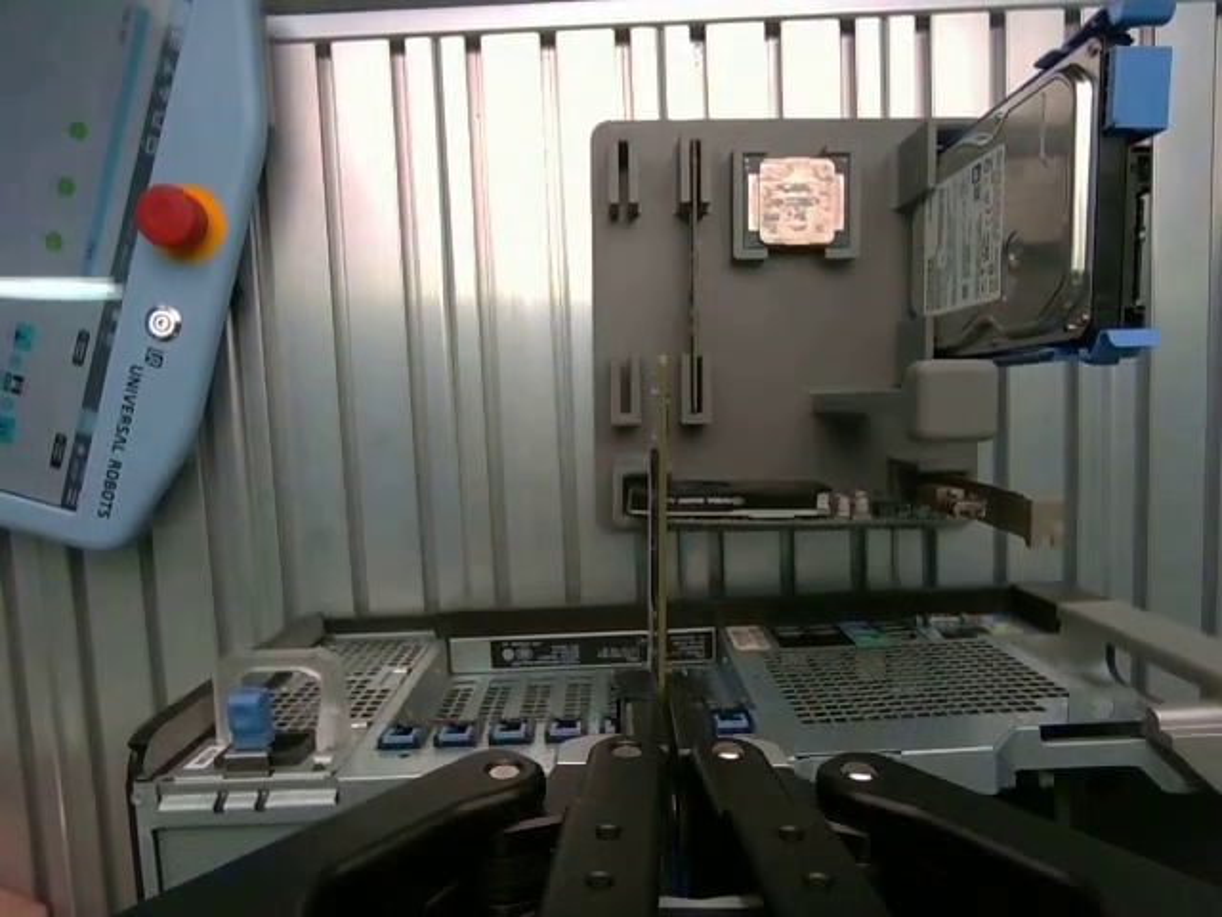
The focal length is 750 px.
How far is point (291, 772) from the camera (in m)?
0.260
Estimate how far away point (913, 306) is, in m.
0.389
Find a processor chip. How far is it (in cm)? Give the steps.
Location: (799, 190)
Endpoints: (751, 201), (842, 201)
Size in the image = 842 - 751 = 91 px
Real size ≈ 4.7 cm
Distance from the camera = focal length × real size / size in the image = 750 × 4.7 / 91 = 38.7 cm
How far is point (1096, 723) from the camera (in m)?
0.268
